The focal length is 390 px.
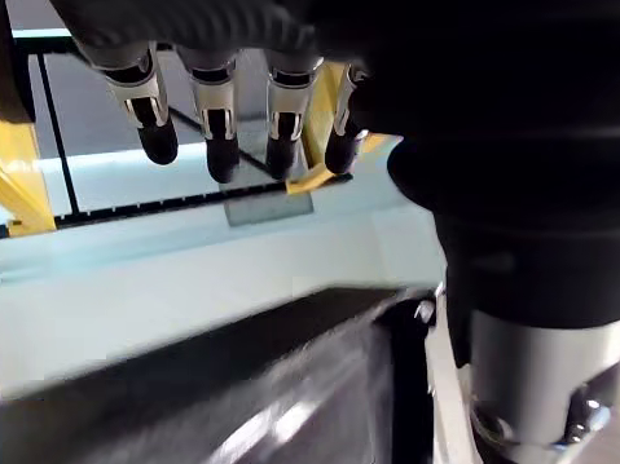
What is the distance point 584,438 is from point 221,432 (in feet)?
0.274

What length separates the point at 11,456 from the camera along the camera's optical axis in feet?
0.226

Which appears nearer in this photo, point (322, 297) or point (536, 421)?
point (536, 421)

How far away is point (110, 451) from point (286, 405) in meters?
0.054

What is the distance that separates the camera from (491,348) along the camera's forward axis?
0.261 feet

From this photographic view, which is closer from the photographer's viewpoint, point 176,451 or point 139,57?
point 176,451

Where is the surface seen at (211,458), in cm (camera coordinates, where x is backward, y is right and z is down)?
(-9.8, -2.5, 5.7)

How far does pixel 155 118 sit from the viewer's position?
16.0cm

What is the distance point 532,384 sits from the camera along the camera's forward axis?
0.079 meters

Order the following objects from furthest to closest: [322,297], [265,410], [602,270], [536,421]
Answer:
[322,297]
[265,410]
[536,421]
[602,270]

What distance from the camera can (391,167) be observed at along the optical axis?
0.259 feet

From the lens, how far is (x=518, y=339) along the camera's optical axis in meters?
0.074

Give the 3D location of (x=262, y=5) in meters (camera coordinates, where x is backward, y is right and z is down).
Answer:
(-0.074, -0.009, -0.043)

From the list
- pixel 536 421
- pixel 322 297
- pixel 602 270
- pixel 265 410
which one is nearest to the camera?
pixel 602 270

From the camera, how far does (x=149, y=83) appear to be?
0.461 feet

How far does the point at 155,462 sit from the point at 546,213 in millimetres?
91

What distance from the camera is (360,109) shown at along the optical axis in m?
0.074

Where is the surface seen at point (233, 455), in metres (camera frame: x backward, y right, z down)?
(-0.105, -0.021, 0.060)

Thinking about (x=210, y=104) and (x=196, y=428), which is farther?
(x=210, y=104)

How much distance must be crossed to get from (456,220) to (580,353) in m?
0.034

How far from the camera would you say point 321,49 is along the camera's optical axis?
7.3 centimetres

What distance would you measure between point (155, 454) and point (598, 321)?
0.091m

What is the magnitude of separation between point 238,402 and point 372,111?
79 millimetres
